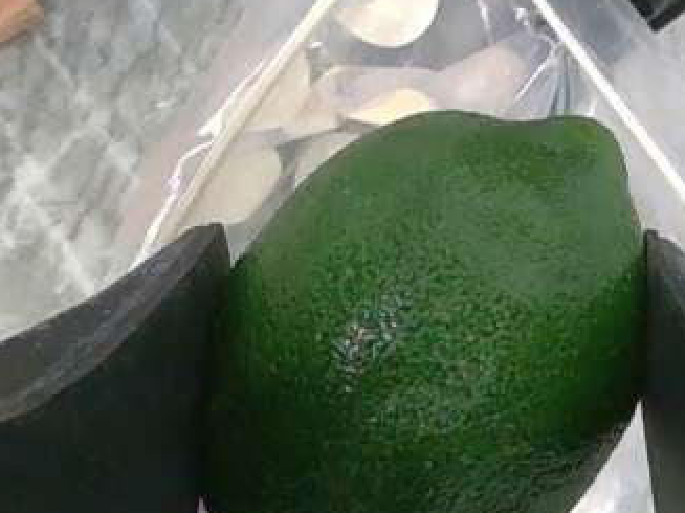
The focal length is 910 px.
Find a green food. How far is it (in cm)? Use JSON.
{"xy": [432, 319], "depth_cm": 11.5}
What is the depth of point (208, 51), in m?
0.303
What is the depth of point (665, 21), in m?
0.273
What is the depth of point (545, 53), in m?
0.265
